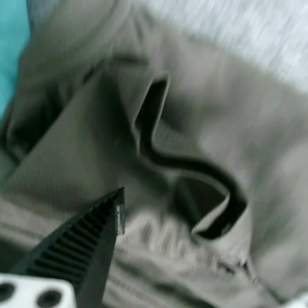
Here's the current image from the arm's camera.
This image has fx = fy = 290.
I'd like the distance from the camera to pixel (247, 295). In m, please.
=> About 0.167 meters from the camera.
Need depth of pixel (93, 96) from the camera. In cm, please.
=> Approximately 14.2 centimeters.
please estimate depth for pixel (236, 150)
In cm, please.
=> Around 16.3 centimeters.
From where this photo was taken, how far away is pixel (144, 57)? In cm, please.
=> 14.9 centimeters or so.
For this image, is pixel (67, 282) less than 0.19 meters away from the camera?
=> yes
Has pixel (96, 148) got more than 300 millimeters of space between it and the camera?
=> no
